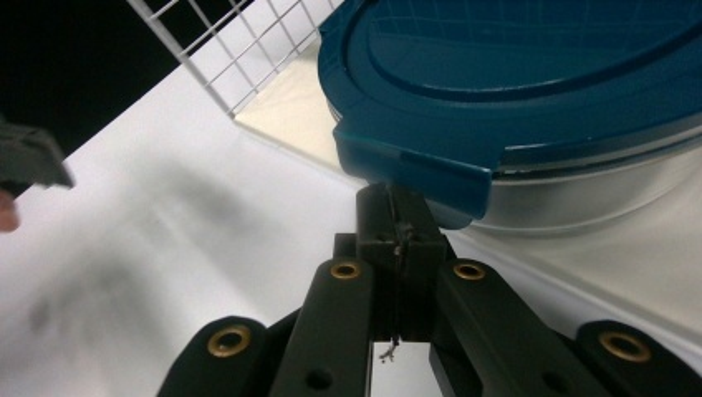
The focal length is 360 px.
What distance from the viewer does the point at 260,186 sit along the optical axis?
0.241m

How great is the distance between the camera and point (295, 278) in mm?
186

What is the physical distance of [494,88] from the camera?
0.289ft

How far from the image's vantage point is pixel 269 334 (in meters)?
0.061

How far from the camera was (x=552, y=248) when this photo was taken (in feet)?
0.438

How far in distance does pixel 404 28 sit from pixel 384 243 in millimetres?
98

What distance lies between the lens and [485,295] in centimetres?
6.6

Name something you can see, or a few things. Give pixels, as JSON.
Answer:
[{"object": "dark blue lid", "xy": [512, 75]}]

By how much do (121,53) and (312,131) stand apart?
1.232ft

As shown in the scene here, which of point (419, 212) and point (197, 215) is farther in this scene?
point (197, 215)

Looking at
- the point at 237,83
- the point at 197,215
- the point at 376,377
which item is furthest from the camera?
the point at 237,83

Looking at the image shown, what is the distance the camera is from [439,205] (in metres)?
0.092

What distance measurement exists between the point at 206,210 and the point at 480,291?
8.59 inches

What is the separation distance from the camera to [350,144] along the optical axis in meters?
0.101

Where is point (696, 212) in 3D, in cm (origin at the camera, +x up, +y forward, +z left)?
(-0.5, 12.1, -11.7)

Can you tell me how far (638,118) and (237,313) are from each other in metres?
0.181

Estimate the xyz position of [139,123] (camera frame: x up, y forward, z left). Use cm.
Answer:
(7.9, 37.5, 22.0)

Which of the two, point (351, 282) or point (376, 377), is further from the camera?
point (376, 377)
